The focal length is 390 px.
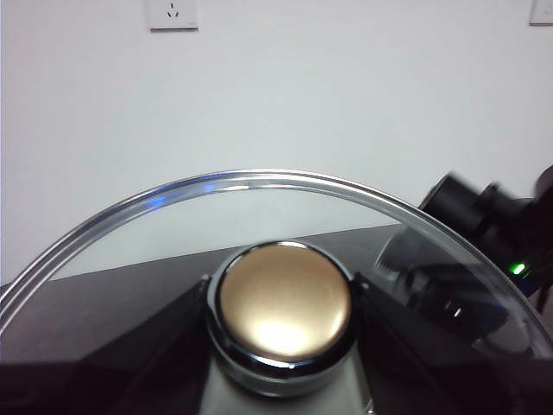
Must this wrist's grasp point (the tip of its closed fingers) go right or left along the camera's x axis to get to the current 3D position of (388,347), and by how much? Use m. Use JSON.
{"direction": "right", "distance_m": 0.025}

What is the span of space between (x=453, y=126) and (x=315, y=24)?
418 mm

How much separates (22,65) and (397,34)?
27.07 inches

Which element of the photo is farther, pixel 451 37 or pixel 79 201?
pixel 451 37

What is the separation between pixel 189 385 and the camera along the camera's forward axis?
10.0 centimetres

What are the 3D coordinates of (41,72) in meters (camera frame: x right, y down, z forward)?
(-0.395, -0.222, 0.643)

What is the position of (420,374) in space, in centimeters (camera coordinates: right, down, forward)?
(2.7, 3.3, 7.8)

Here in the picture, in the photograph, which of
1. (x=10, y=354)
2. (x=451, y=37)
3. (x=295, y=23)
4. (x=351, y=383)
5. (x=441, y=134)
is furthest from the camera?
(x=441, y=134)

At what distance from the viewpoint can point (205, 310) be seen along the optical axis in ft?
0.349

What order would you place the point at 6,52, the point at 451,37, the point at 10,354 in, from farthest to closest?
the point at 451,37
the point at 6,52
the point at 10,354

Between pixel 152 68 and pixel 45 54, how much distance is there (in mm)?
164

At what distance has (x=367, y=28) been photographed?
0.782 metres

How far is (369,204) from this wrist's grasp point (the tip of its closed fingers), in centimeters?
9.7

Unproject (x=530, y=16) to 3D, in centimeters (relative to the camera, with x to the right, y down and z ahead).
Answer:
(55.2, -42.6, 87.2)

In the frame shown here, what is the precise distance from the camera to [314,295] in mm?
103

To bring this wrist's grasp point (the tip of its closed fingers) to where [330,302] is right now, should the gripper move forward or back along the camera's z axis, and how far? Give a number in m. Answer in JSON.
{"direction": "back", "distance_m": 0.030}

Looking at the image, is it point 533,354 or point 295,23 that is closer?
point 533,354

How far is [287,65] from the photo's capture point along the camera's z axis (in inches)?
30.06

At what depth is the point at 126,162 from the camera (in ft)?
2.448

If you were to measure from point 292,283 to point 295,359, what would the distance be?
20 mm

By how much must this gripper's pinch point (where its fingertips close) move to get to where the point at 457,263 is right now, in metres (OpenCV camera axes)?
(0.089, 0.001, 0.067)

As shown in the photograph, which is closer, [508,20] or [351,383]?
[351,383]

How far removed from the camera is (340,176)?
91.0 cm

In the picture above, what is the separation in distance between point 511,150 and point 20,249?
1.145 metres

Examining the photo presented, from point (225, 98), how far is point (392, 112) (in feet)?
1.229

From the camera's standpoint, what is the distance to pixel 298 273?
0.353 feet

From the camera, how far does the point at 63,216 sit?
2.495 ft
